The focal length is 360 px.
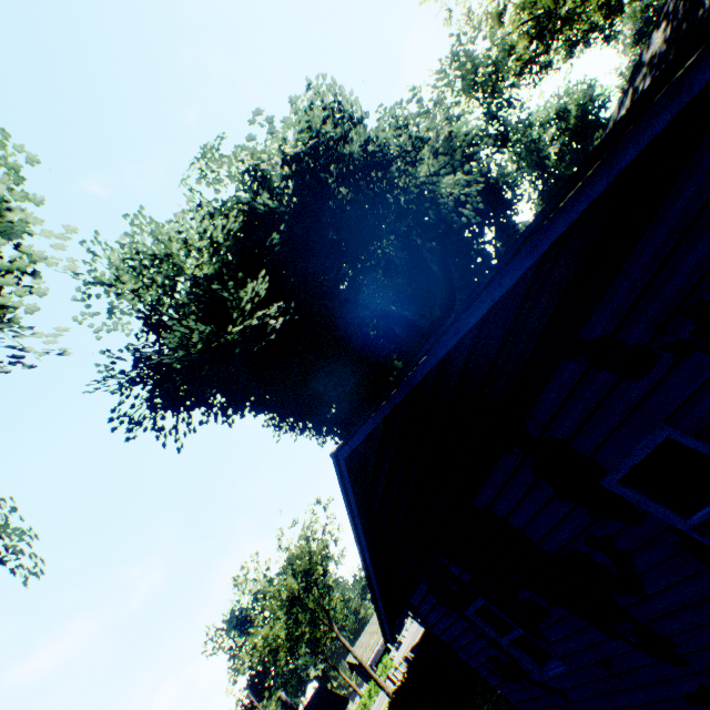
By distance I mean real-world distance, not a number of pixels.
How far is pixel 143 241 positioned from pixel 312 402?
13.0 meters

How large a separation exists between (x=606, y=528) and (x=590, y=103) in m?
102

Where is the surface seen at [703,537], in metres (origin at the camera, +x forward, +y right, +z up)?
(3.43, 3.37, -1.76)

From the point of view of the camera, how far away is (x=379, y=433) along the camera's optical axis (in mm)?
5934

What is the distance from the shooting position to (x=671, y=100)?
189 cm

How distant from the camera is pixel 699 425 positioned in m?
3.00

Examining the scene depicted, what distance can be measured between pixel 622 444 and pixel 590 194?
8.23 ft

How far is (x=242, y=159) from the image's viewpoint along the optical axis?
18594 millimetres

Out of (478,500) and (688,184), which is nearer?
(688,184)

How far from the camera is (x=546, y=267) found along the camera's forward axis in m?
3.15

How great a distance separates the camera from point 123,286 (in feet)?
50.8

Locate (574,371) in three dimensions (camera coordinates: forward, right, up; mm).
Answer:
(3436, 2120, -156)

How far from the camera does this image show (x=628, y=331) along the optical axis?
9.82 ft

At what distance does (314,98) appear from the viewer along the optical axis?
896 inches

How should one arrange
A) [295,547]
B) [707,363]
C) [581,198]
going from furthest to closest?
[295,547] > [707,363] > [581,198]

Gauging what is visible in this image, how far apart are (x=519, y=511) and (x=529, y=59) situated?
121 feet

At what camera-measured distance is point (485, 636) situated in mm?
7043

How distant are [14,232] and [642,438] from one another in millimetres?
9310

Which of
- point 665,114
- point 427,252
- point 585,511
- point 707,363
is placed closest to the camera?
point 665,114

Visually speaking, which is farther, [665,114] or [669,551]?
[669,551]

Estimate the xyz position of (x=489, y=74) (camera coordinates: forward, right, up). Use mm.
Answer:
(18906, 7178, 14918)

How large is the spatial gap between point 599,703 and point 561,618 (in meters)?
1.98

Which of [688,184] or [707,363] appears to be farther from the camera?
[707,363]
